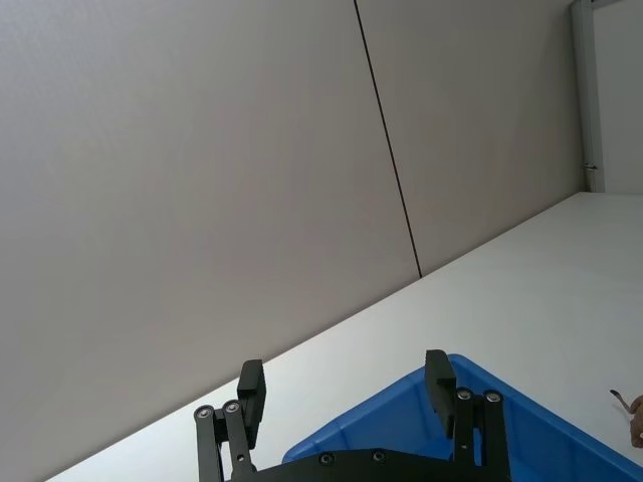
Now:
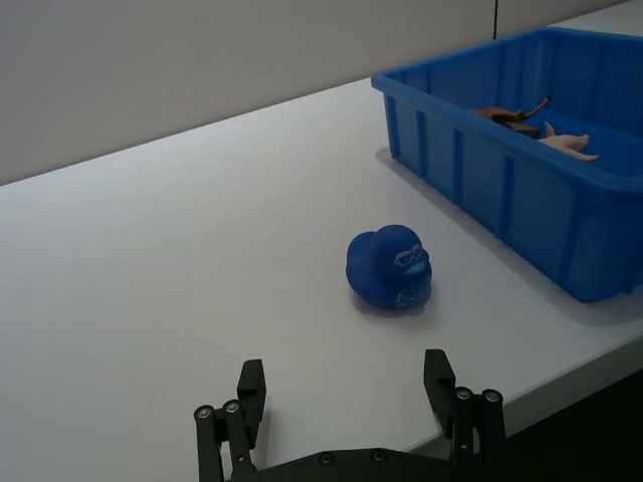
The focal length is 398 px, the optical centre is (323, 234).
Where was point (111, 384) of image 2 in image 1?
out of view
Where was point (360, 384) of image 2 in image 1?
out of view
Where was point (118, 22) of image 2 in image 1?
[29, 371]
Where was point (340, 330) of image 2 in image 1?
out of view
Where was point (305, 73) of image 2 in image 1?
[239, 359]
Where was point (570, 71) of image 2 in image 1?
hidden
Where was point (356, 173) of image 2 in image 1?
out of view
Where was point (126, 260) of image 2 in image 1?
out of view
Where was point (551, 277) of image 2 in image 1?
out of view
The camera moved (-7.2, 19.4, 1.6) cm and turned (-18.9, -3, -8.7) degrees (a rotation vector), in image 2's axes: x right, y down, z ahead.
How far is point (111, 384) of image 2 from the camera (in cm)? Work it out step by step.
Match in image 1: out of view, so can't triangulate
Estimated depth ~ 20.9 cm
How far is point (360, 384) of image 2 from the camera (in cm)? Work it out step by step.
Match in image 1: out of view, so can't triangulate
Estimated depth ~ 18.5 cm
